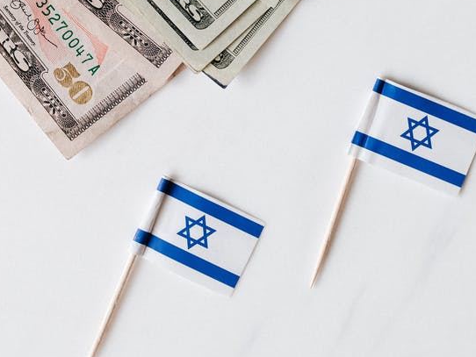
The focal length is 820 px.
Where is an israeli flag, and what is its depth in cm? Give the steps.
Pixel: (417, 136)
Edge pixels: (363, 117), (472, 156)
Size in pixels = sqrt((472 - 363)^2 + (156 - 117)^2) = 116 px
Physical size: about 3.6 cm
Distance from the camera = focal length * physical size / size in pixels = 820 * 3.6 / 116 = 25.4 cm
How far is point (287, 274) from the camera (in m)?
0.265
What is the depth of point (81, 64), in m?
0.255
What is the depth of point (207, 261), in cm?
26.0
